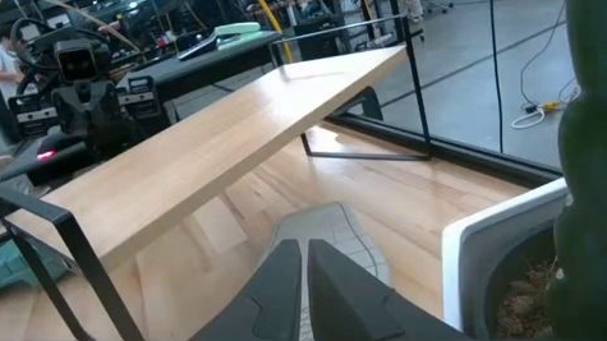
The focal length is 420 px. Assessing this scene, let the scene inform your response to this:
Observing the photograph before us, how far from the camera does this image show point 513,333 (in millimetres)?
142

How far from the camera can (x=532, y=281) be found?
0.155 meters

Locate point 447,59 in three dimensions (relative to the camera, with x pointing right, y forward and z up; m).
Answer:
(1.292, 3.891, 1.003)

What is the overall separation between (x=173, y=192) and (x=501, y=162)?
1.120 ft

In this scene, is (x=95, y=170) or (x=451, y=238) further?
(x=95, y=170)

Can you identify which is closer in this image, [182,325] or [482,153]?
[182,325]

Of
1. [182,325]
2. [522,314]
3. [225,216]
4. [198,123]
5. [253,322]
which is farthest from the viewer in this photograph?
[225,216]

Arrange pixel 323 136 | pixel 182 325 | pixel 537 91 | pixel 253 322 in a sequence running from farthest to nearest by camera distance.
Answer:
pixel 537 91
pixel 323 136
pixel 182 325
pixel 253 322

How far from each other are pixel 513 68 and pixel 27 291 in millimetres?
3410

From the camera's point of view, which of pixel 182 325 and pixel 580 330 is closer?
pixel 580 330

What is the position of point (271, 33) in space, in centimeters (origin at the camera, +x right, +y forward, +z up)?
(-8.2, 103.0, 33.7)

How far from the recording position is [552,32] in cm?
368.6

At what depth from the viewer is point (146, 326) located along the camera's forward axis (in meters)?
0.388

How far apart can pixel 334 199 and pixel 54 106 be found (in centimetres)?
37.3

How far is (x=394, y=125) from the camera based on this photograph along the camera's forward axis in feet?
2.050

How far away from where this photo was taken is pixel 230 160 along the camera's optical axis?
32.3cm

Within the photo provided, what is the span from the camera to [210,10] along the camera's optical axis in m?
1.318

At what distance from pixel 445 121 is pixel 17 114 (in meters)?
2.573

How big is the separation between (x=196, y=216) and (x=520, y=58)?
3.437m

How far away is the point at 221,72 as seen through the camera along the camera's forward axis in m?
1.016

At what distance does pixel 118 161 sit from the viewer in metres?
0.407

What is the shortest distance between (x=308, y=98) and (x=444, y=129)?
2.407 meters

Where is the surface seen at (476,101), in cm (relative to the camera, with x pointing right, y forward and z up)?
(113.8, 287.0, 45.7)
